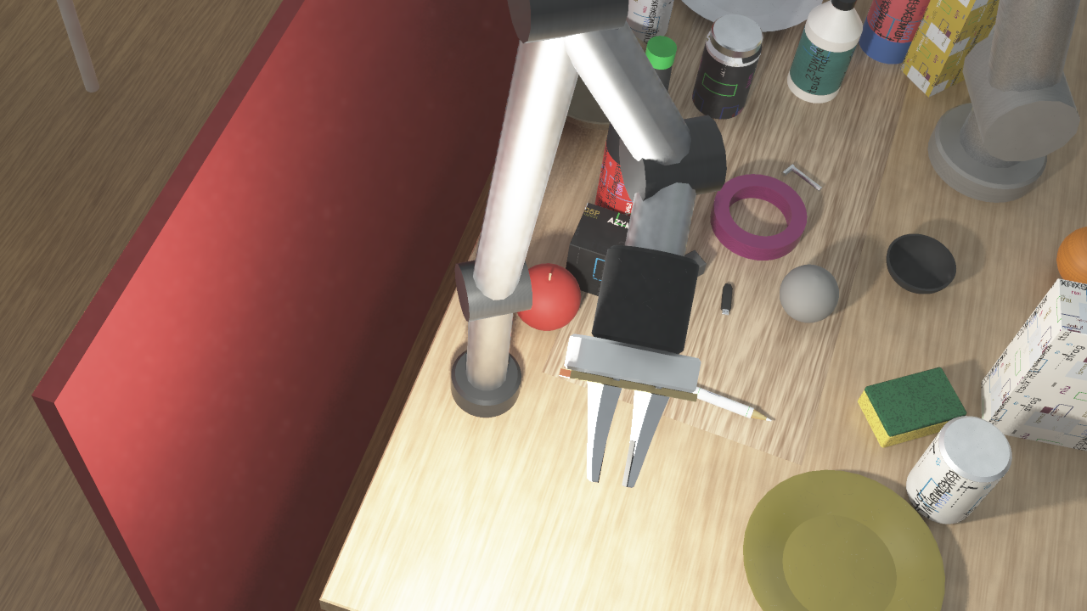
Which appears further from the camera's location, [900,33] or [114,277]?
[900,33]

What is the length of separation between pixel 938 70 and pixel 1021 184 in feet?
0.621

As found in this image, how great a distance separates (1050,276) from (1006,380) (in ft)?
0.792

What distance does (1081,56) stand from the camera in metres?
1.731

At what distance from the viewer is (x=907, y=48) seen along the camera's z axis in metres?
1.674

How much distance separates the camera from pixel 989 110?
1471 mm

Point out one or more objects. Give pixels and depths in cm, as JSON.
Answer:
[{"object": "hex key", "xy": [802, 176], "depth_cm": 156.6}, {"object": "bottle", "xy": [825, 51], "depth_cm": 156.7}]

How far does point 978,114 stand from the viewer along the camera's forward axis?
4.919ft

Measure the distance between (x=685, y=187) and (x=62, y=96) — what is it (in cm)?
205.3

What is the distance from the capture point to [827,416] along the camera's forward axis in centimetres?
138.5

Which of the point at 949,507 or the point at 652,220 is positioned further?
the point at 949,507

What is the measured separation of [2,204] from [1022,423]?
1931 millimetres

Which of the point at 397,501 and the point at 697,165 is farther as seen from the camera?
the point at 397,501

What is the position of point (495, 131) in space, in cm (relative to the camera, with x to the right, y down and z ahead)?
(-9.5, -34.6, 249.4)

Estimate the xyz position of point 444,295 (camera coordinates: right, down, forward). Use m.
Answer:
(-0.189, -0.019, 2.403)

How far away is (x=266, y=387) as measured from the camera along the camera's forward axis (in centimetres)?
153.5

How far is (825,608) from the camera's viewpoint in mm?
1258

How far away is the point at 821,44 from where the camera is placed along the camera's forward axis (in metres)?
1.562
